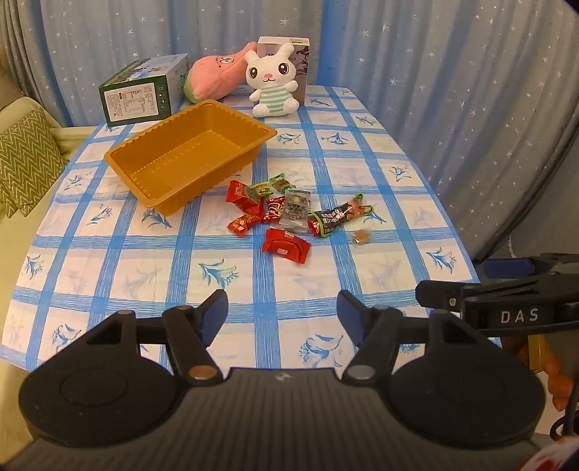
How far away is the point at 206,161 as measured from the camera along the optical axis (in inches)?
20.15

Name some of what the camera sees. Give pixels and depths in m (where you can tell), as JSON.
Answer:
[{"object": "bench", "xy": [30, 160]}, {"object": "gold tray", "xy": [232, 120], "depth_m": 0.527}]

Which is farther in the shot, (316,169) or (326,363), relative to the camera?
(316,169)

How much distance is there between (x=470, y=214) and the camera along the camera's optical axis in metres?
1.158

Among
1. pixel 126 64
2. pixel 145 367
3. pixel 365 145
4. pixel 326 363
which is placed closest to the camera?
pixel 145 367

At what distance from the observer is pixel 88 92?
36.83 inches

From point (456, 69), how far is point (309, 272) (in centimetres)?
91.6

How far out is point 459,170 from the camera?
1.003 m

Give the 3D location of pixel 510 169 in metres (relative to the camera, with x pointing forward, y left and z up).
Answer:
(0.868, -1.022, 0.269)

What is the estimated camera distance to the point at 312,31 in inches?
27.29

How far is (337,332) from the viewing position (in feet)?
1.032

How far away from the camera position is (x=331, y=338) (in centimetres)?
30.9

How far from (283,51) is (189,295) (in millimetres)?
583

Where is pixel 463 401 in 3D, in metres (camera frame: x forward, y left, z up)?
(0.042, -0.041, -0.039)

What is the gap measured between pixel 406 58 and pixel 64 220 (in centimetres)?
104.8

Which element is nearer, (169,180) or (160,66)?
(169,180)

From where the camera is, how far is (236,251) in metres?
0.386

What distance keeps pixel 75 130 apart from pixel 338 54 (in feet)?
3.993
